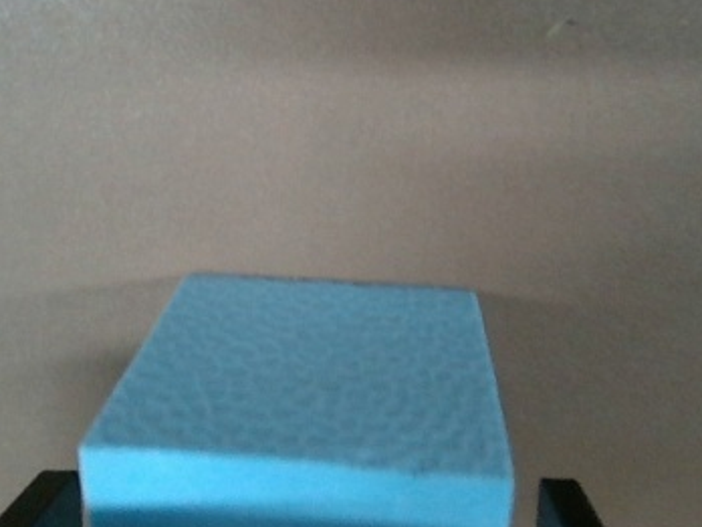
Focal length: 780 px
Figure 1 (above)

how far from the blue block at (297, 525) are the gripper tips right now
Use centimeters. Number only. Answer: 6.2
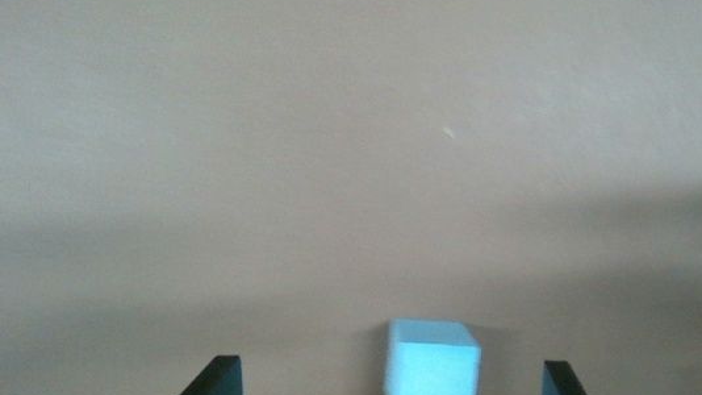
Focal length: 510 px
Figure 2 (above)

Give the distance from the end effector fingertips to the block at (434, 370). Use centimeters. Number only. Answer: 20.7
